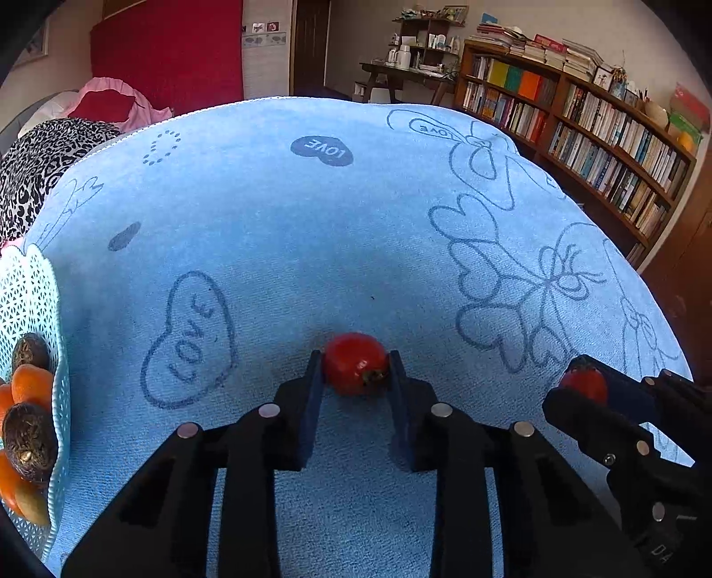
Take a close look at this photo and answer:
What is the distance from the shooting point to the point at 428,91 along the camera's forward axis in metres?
2.06

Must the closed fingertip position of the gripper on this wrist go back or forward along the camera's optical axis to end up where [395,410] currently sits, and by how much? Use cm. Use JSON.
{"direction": "back", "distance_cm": 3.8}

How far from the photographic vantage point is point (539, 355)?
0.14 meters

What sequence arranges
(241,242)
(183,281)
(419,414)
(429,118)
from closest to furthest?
(419,414) → (183,281) → (241,242) → (429,118)

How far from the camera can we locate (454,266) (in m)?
0.18

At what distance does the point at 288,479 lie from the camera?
93 millimetres

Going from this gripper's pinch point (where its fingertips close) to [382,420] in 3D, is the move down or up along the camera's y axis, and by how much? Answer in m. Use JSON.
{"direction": "down", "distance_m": 0.025}

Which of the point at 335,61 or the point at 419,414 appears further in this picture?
the point at 335,61

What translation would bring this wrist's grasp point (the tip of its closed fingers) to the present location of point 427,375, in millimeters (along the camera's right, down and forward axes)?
(38, 8, 1)

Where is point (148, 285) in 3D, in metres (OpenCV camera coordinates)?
(-0.131, -0.003, 0.141)

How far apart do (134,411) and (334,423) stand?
10.5cm

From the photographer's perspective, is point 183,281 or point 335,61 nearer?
point 183,281

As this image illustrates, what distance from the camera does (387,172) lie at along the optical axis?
248 millimetres

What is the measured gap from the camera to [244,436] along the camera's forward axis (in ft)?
0.21

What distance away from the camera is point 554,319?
16.0 centimetres

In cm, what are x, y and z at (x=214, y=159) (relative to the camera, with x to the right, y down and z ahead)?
(-14.6, -13.8, 23.8)

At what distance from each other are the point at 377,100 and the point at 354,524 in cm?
324.4

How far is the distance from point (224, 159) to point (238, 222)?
0.377ft

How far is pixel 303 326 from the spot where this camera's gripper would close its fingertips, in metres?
0.03

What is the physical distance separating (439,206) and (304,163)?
13.6 cm

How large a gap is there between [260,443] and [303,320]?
3.29 inches

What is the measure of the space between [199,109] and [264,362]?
331.0 cm

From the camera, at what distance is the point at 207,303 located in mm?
140

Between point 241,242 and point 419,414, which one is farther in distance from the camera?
point 241,242

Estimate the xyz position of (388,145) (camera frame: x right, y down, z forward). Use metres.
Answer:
(0.043, -0.175, 0.294)

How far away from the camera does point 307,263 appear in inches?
6.57

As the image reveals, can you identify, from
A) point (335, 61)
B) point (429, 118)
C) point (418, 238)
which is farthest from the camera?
point (335, 61)
